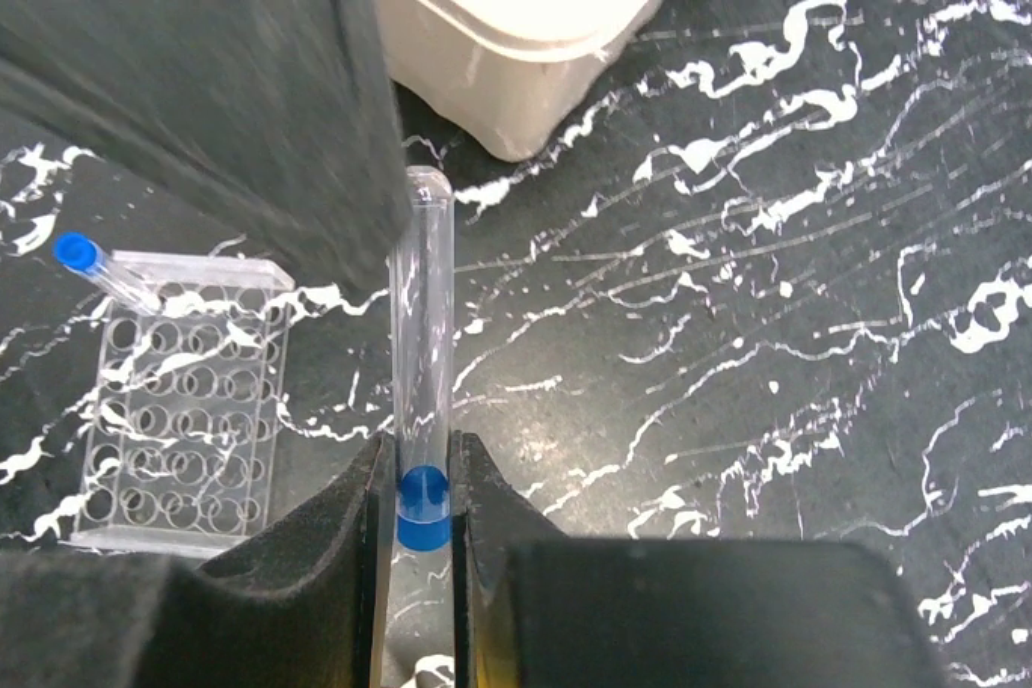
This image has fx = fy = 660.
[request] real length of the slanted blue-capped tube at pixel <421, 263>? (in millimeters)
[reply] Maybe 83 mm.
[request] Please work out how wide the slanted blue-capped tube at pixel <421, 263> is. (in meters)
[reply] Probably around 0.013 m.
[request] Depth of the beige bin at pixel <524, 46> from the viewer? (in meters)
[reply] Maybe 0.187 m.
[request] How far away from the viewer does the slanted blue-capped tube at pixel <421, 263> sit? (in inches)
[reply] I'd say 5.2 in.
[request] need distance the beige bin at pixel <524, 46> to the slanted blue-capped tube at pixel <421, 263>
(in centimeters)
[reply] Roughly 9.4 cm in a straight line.
